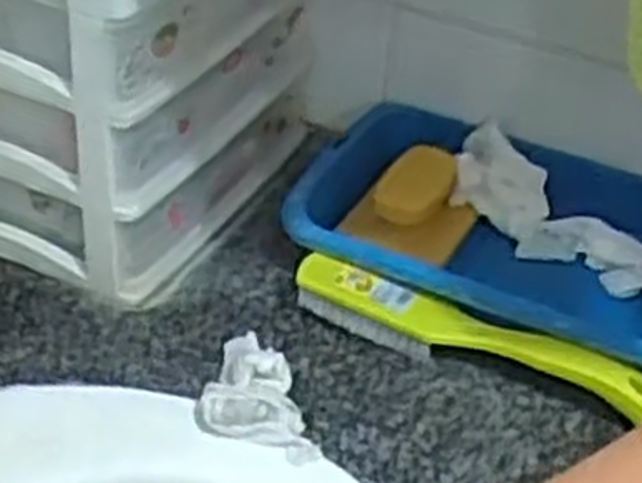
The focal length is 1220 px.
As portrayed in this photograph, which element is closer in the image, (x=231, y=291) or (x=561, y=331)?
(x=561, y=331)

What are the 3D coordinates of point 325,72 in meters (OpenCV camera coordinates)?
(0.004, -0.125, 0.899)

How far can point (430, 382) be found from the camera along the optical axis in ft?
2.425

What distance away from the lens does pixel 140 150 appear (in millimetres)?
730

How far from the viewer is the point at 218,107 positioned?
806 mm

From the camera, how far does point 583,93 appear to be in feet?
2.704

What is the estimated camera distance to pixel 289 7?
0.847 meters

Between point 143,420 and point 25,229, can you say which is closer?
point 143,420

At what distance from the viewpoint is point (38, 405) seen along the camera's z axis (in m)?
0.698

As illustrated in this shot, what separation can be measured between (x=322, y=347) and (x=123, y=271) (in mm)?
133

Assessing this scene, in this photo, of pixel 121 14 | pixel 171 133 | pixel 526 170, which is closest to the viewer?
pixel 121 14

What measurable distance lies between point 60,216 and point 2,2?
0.150 metres

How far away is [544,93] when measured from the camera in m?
0.842

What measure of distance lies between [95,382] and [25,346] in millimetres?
57

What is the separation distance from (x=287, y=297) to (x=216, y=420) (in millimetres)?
144

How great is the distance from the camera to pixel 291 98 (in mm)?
901

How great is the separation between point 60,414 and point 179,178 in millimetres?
172

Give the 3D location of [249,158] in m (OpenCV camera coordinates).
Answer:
(-0.051, -0.059, 0.863)

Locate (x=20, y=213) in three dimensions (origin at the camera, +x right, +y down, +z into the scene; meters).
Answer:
(-0.201, -0.019, 0.816)

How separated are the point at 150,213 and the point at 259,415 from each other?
0.160 meters

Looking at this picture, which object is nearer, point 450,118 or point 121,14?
point 121,14

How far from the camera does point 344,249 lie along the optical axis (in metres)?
0.770

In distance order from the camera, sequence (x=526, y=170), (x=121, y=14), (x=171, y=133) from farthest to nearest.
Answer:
(x=526, y=170) > (x=171, y=133) > (x=121, y=14)
